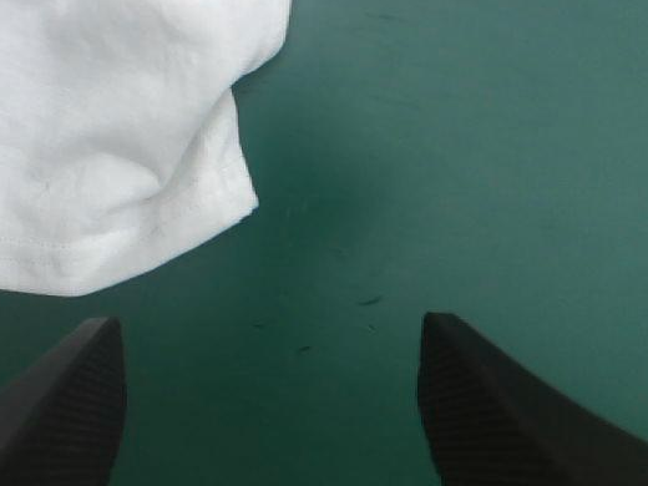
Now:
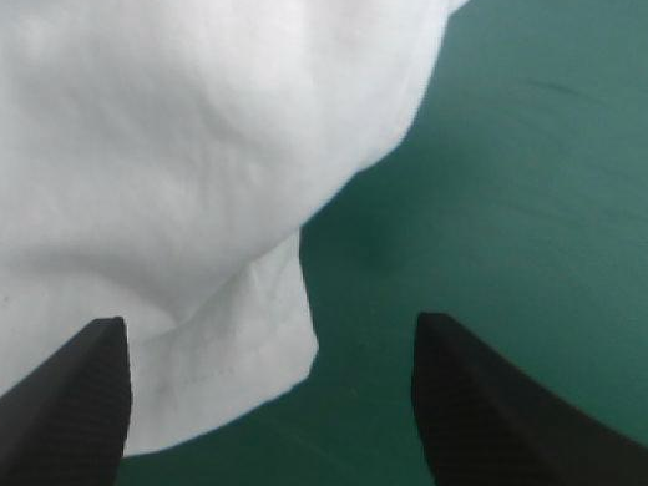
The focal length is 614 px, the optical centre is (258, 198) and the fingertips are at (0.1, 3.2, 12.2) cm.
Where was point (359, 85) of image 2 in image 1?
out of view
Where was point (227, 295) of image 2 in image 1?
[190, 158]
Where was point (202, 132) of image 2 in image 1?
[162, 38]
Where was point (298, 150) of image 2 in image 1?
[216, 39]
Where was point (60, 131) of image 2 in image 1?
[78, 63]
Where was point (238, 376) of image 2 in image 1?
[202, 210]
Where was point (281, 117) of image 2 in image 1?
[205, 20]
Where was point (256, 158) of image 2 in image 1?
[194, 48]
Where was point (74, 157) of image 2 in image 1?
[88, 78]
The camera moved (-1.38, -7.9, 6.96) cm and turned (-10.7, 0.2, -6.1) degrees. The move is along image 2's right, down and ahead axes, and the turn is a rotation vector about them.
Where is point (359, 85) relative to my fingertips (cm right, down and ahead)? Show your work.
Match in image 1: out of view, so can't triangulate
Depth ≈ 11.0 cm
Right of the camera = (x - centre x) × depth / focal length = (359 - 258) × 11.0 / 614 = 1.8 cm
Down from the camera = (y - centre y) × depth / focal length = (85 - 198) × 11.0 / 614 = -2.0 cm
Offset = (right, down, depth) - fingertips = (1.8, -2.0, 11.0) - (0.1, 3.2, 12.2) = (1.7, -5.2, -1.2) cm
Between the fingers? no
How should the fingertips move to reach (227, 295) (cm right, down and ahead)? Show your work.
Match in image 1: (190, 158)
Lens distortion: small
With the camera's turn undone = (190, 158) rotated by (10.7, -0.2, 6.1) degrees = (197, 33)
Disparity in y = 33 - 295 = -262 px
Pixels from centre = 33 - 198 = -165 px
Depth = (focal length × move down - pixels from centre × move ahead) / disparity = (614 × (-7.9) - (-165) × 6.96) / (-262) = (-4850.6 - (-1148.4)) / (-262) = -3702.2 / (-262) = 14.1 cm
Right of the camera = (x - centre x) × depth / focal length = (227 - 258) × 14.1 / 614 = -0.7 cm
Down from the camera = (y - centre y) × depth / focal length = (295 - 198) × 14.1 / 614 = 2.2 cm
Offset = (right, down, depth) - fingertips = (-0.7, 2.2, 14.1) - (0.1, 3.2, 12.2) = (-0.8, -1.0, 1.9) cm
Between the fingers? no
